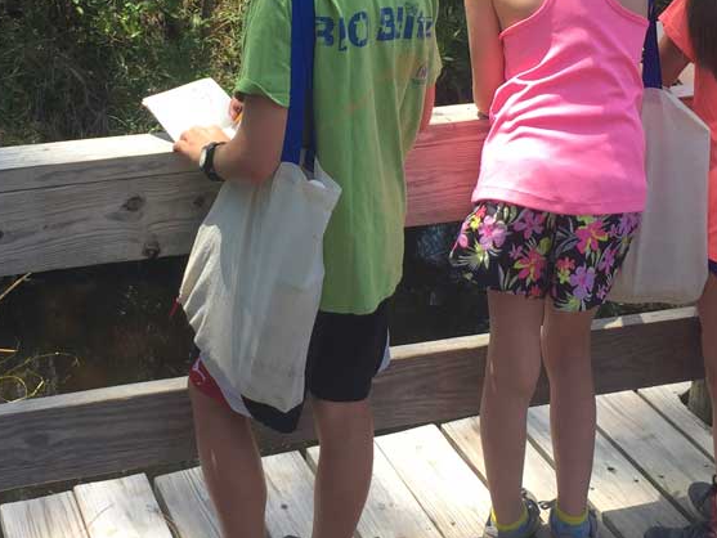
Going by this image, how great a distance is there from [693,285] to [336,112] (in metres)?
0.86

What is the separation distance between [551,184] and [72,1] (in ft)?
14.0

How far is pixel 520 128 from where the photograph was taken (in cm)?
246

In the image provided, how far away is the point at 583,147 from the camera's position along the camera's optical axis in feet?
7.94

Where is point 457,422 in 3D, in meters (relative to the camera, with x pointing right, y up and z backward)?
(0.24, -0.37, -3.34)

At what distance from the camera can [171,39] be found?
6.16m

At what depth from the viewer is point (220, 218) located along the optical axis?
2.20 metres

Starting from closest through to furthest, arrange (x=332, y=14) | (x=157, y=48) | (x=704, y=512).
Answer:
(x=332, y=14)
(x=704, y=512)
(x=157, y=48)

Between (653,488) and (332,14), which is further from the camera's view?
(653,488)

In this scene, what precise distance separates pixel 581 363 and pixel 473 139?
18.9 inches

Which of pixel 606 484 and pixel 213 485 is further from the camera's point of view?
pixel 606 484

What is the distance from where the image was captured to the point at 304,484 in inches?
122

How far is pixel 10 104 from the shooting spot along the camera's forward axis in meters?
6.01

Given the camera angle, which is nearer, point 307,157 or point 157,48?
point 307,157

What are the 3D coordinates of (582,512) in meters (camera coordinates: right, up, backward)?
(0.44, -0.48, -2.74)

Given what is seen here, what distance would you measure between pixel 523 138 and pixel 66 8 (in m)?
4.33

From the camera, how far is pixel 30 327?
5.68 metres

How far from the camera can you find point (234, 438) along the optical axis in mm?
2358

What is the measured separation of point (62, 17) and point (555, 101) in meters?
4.38

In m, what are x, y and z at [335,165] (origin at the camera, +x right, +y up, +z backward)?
(-0.04, 0.16, -2.16)

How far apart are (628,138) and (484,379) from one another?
0.61 m

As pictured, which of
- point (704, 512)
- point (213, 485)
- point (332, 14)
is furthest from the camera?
point (704, 512)

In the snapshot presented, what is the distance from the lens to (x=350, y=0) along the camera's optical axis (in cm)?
205
